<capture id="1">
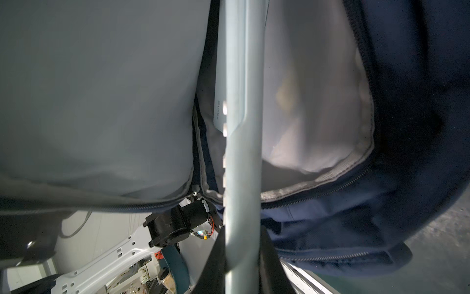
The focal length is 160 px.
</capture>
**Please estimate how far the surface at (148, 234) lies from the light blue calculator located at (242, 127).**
The real-world distance between the surface at (148, 234) and the light blue calculator located at (242, 127) is approximately 42 cm.

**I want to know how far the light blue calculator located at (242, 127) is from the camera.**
Along the camera's viewing axis, the light blue calculator located at (242, 127) is 7 cm out.

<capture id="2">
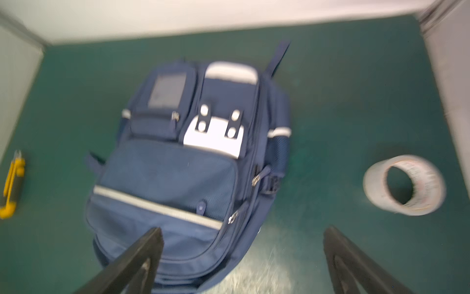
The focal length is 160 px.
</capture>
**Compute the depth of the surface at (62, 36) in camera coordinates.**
From the lens, the surface at (62, 36) is about 56 cm away.

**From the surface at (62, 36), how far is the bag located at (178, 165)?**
A string stretched from the surface at (62, 36) to the bag located at (178, 165) would measure 68 cm.

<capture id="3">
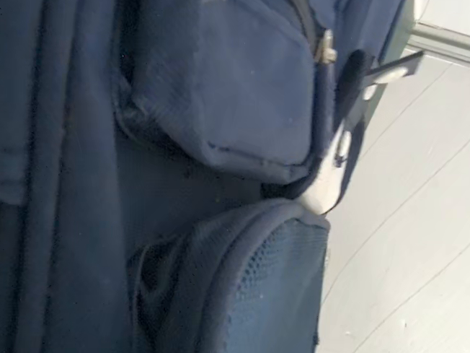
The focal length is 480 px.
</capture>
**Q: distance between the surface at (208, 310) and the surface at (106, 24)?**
The estimated distance from the surface at (106, 24) to the surface at (208, 310) is 5 cm.

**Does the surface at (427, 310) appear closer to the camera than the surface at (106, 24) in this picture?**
no

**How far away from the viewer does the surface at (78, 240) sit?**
From where the picture was taken, the surface at (78, 240) is about 8 cm away.

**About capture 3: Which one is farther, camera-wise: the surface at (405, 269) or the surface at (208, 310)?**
For the surface at (405, 269) versus the surface at (208, 310), the deeper object is the surface at (405, 269).

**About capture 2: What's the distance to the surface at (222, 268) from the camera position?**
The camera's distance to the surface at (222, 268) comes out to 26 cm.

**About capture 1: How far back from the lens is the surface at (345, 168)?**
From the lens, the surface at (345, 168) is about 14 cm away.

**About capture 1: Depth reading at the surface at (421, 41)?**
From where the picture was taken, the surface at (421, 41) is about 9 cm away.

